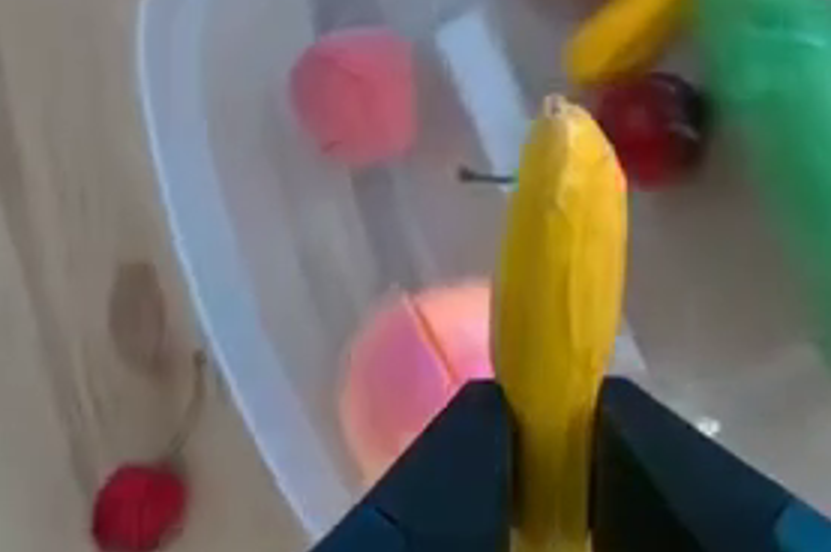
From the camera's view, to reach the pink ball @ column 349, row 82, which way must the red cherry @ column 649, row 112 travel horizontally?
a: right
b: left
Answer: b
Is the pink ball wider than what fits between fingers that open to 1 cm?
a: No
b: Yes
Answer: b
